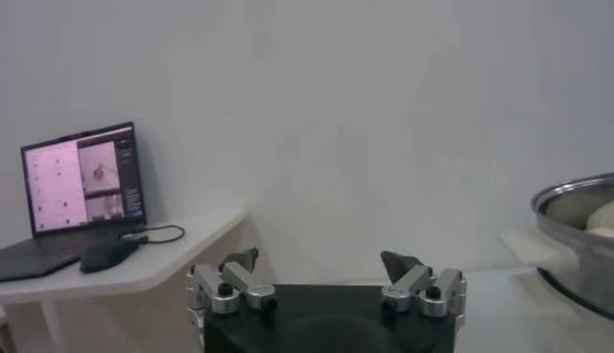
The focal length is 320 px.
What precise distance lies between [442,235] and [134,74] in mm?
809

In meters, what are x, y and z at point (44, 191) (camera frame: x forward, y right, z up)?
(0.819, -0.693, -0.036)

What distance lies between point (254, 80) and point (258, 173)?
209 mm

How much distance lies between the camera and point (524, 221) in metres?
0.623

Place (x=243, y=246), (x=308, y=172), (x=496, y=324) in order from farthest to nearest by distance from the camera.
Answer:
(x=243, y=246), (x=308, y=172), (x=496, y=324)

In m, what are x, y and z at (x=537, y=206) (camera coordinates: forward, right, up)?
(0.369, 0.271, -0.034)

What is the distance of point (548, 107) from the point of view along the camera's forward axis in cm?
58.7

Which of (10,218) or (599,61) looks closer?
(599,61)

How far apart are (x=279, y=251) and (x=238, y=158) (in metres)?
0.239

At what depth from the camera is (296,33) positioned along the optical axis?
0.672m

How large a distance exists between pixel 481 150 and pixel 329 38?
0.382 meters

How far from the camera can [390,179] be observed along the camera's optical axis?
66.9 centimetres

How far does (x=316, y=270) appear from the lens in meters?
0.733

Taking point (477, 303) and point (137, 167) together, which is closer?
point (477, 303)

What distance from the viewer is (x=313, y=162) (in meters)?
0.700

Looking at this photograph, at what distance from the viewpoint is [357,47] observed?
64.9 centimetres

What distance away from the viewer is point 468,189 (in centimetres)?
63.8

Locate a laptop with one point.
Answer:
[82,176]
